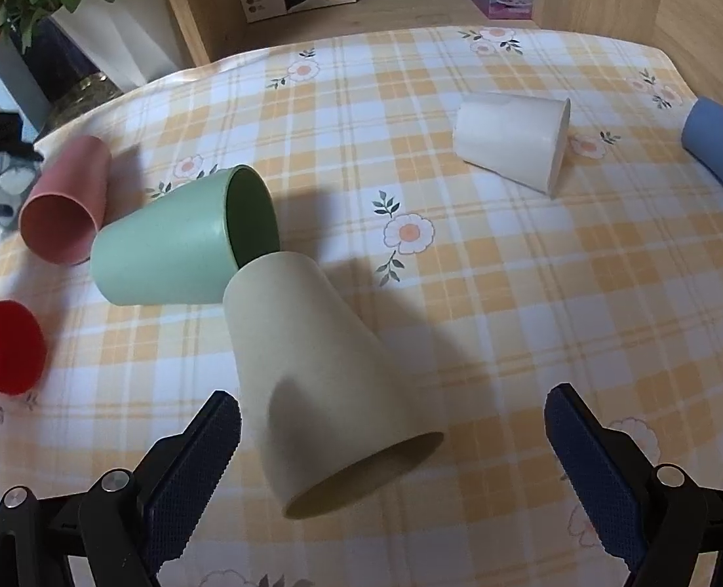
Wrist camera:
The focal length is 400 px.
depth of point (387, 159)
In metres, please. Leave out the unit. 0.276
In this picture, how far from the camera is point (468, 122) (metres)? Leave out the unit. 0.228
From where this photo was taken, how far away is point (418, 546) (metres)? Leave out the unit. 0.158
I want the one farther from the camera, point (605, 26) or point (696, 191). point (605, 26)
